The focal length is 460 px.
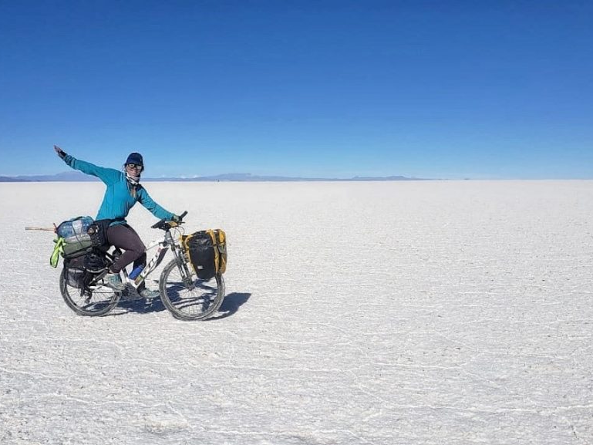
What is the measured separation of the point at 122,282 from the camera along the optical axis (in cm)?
559

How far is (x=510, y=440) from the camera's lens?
10.9 ft

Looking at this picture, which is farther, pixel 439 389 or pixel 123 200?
pixel 123 200

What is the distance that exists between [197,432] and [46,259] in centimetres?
773

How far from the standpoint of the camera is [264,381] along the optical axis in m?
4.06

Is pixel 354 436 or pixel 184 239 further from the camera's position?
pixel 184 239

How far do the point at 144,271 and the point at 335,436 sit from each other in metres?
3.22

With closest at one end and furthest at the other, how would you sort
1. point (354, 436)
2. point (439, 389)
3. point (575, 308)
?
point (354, 436) → point (439, 389) → point (575, 308)

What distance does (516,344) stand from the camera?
16.8 feet

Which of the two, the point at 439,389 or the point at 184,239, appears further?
the point at 184,239

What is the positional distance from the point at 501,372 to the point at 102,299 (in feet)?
15.5

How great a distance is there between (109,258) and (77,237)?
0.53 meters

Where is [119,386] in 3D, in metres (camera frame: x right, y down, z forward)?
(-1.52, 1.40, 3.87)

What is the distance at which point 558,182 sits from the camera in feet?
270

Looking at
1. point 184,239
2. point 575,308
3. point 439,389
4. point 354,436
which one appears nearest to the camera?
point 354,436

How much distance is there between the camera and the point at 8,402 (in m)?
3.50

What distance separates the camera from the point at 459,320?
232 inches

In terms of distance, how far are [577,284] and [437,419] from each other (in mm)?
5468

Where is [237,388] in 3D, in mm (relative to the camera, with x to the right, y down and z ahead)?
(-510, 1413, 3908)

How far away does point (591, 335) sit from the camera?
538 cm

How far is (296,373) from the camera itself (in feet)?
13.9

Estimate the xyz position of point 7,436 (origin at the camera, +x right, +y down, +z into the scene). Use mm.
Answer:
(-2013, 1494, 3078)

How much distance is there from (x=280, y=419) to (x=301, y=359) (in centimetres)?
113
